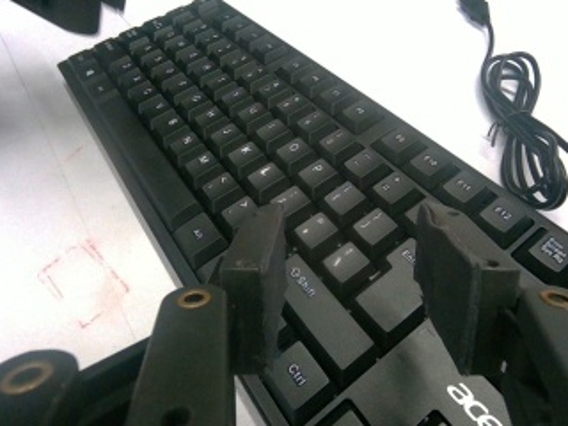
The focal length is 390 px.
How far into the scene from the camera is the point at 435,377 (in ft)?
0.389

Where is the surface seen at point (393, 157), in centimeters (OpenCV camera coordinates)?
(5.0, -2.6, 17.2)

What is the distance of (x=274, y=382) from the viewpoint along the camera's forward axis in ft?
0.408

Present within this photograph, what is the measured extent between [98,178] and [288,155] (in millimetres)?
114

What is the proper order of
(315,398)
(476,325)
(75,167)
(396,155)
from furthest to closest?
(75,167), (396,155), (315,398), (476,325)

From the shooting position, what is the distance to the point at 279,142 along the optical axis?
7.49 inches

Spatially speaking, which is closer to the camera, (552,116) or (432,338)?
(432,338)

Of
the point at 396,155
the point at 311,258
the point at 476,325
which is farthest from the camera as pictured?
the point at 396,155

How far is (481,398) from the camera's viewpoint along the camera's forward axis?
0.113 meters

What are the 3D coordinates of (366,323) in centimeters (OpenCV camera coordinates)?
(2.9, 3.9, 13.2)

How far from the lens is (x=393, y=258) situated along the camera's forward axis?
0.141 m

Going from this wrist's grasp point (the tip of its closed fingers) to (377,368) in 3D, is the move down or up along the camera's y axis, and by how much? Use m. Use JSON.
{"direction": "down", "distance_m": 0.044}

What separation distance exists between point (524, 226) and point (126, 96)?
0.225 metres

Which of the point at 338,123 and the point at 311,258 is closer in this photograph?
the point at 311,258

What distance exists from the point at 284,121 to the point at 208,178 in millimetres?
50

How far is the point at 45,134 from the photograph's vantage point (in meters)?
0.257

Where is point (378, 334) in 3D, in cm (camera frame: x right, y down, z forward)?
(3.2, 4.1, 12.9)

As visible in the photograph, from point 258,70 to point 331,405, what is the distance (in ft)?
0.597

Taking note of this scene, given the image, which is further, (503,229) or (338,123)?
(338,123)

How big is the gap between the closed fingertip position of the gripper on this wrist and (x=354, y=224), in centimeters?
4.2

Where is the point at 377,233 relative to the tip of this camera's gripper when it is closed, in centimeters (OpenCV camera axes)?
(1.8, 0.2, 3.7)

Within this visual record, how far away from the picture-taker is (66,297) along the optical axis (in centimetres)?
18.0

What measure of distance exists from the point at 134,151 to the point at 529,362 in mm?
195

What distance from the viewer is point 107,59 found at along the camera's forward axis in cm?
26.6

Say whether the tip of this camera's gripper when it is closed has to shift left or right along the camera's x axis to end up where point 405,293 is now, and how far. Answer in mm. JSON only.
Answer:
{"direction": "right", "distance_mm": 24}

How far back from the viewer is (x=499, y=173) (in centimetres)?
18.4
